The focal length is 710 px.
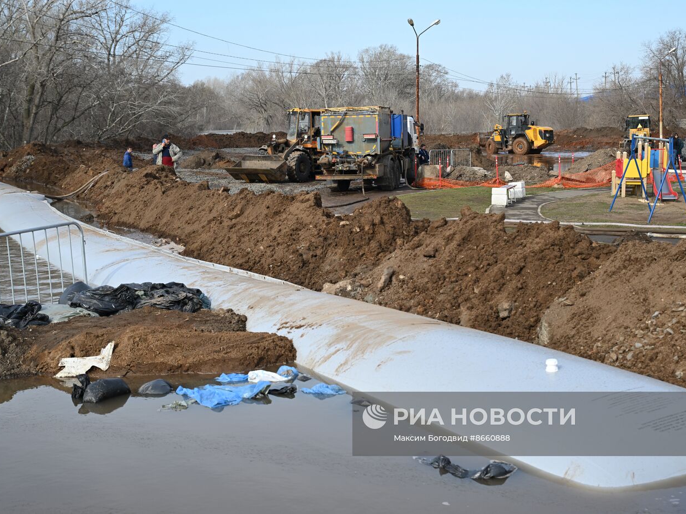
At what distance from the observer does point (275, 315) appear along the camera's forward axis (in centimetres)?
804

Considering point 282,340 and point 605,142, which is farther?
point 605,142

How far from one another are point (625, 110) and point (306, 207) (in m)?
63.0

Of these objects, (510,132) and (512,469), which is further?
(510,132)

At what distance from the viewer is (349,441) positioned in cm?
553

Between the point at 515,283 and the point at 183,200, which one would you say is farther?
the point at 183,200

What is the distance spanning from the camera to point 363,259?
34.3 ft

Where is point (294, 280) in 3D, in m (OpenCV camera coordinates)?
(-0.73, 0.36, 10.66)

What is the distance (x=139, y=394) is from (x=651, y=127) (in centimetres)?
5004

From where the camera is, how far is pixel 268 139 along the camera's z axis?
57.3m

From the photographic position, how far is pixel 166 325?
7.85m

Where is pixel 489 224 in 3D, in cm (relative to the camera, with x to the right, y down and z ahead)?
(187, -42, 903)

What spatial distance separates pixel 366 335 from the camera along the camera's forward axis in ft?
22.6

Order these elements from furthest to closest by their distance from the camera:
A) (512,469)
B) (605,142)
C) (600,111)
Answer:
(600,111) → (605,142) → (512,469)

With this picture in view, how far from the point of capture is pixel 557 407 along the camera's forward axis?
199 inches

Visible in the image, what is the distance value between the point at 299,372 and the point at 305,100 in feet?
246

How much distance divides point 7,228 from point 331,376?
13.4 m

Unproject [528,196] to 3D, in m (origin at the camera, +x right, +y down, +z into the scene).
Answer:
(5.15, -1.67, 19.56)

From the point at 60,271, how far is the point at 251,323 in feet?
17.3

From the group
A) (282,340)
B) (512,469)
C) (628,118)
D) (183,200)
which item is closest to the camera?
(512,469)

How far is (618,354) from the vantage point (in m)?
6.47

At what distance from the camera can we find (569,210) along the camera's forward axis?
53.1 feet

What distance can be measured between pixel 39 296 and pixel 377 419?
20.5ft
